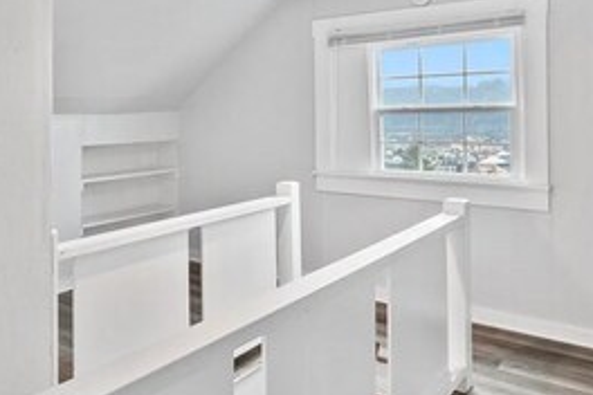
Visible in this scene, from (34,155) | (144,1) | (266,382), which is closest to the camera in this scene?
(266,382)

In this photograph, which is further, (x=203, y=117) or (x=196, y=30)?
(x=203, y=117)

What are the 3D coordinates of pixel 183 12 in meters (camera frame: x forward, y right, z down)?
(3.57, -0.72, -1.17)

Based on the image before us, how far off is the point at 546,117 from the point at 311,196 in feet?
5.04

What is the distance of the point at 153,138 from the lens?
180 inches

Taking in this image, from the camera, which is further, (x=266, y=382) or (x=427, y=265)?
(x=427, y=265)

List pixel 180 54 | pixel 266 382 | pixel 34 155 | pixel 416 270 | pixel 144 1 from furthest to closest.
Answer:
pixel 180 54 > pixel 144 1 > pixel 416 270 > pixel 34 155 > pixel 266 382

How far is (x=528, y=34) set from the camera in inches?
131

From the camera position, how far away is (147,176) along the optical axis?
4.77 meters

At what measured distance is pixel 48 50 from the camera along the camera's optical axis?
177cm

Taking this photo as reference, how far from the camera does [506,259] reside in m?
3.57

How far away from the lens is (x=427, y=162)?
150 inches

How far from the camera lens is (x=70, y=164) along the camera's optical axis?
3918mm

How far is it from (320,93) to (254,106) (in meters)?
0.59

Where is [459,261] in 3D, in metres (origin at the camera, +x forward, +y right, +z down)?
(2.65, 0.64, 0.24)

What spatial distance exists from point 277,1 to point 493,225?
6.50ft

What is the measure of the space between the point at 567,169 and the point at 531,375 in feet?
3.47

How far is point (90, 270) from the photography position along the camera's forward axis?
216 centimetres

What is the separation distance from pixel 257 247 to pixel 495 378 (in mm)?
1196

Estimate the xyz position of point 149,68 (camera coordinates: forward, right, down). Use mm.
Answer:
(3927, -1022, -892)

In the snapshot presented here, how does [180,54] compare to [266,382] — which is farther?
[180,54]

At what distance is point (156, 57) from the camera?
12.6ft

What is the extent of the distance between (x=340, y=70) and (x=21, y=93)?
101 inches
